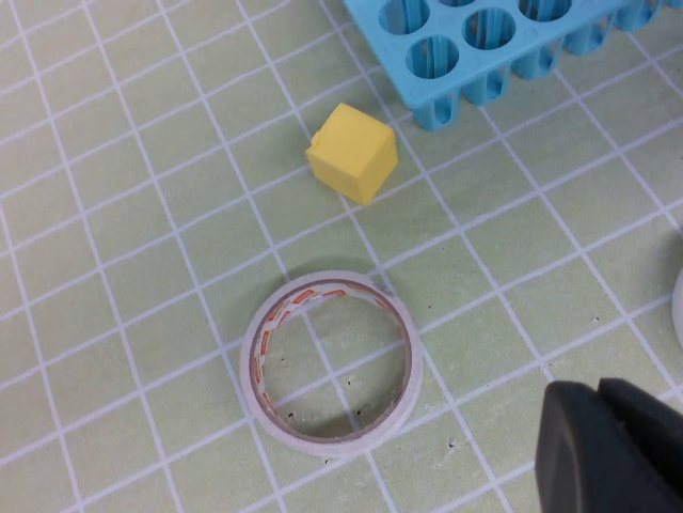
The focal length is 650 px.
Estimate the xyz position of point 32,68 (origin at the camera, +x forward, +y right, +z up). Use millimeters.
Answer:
(459, -218, 136)

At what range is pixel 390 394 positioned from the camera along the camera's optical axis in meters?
0.331

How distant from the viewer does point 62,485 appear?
341 millimetres

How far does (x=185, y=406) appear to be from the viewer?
0.346 m

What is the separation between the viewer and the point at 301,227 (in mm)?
377

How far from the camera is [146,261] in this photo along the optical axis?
385 millimetres

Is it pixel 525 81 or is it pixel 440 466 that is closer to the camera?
pixel 440 466

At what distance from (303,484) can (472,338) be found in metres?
0.112

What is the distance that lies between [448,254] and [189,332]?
150 mm

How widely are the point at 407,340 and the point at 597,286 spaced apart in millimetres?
102

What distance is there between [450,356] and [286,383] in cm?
8.7

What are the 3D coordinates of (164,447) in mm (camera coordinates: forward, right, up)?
(340, -93, -96)

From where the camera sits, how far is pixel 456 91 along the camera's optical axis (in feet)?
1.168

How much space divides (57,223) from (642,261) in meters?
0.339

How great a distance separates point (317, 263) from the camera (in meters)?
0.366

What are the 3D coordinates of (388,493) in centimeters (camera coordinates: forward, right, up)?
(31.3, 2.2, -11.0)

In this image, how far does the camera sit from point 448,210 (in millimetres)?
365

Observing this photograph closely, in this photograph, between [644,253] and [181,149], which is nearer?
[644,253]

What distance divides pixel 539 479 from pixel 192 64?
38.8cm

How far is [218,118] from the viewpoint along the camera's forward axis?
0.417m

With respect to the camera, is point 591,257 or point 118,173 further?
point 118,173
